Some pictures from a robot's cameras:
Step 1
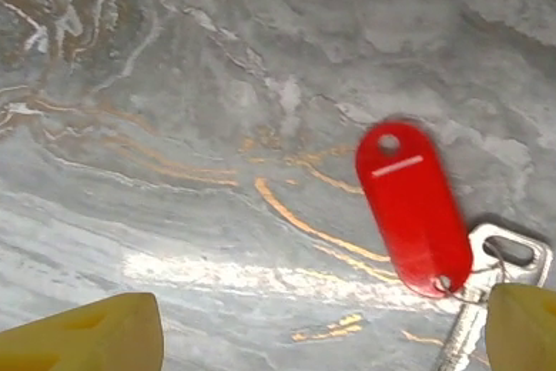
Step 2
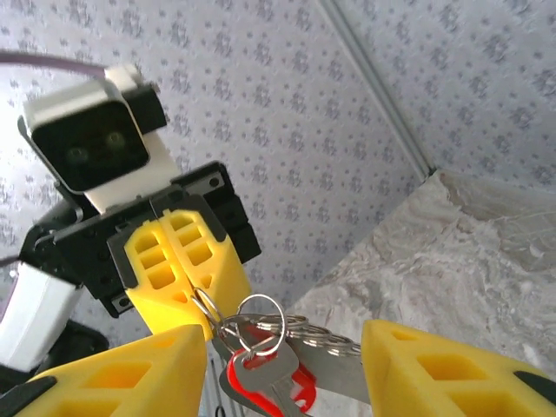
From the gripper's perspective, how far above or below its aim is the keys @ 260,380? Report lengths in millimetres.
44 mm down.
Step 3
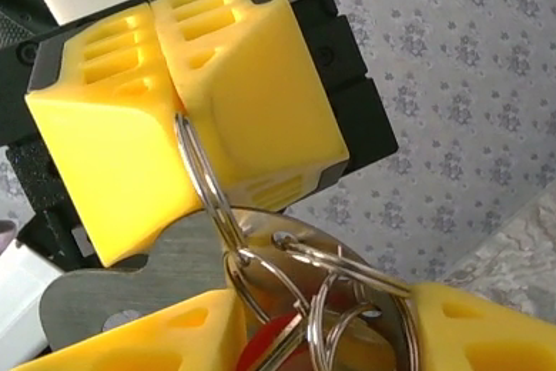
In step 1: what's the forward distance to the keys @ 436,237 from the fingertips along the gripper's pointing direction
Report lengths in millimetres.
Close to 50 mm.
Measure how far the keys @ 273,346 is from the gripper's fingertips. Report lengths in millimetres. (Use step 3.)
Close to 16 mm.
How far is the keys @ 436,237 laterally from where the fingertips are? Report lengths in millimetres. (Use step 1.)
Best guess: 31 mm right.
